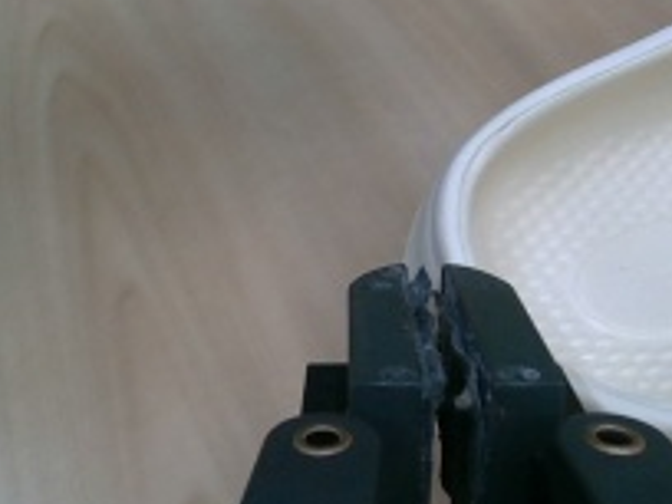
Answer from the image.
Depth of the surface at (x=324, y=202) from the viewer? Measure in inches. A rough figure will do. Roughly 8 in
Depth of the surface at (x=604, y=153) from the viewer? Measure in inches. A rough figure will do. Roughly 6 in
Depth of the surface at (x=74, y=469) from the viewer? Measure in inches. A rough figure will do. Roughly 6 in
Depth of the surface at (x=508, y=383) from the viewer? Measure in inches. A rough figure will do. Roughly 3 in
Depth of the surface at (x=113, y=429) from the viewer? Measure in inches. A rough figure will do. Roughly 6 in
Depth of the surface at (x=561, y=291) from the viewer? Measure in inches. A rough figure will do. Roughly 6 in
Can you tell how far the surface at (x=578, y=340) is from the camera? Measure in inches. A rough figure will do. Roughly 5 in
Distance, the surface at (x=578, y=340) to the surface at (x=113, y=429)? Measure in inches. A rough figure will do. Roughly 4 in
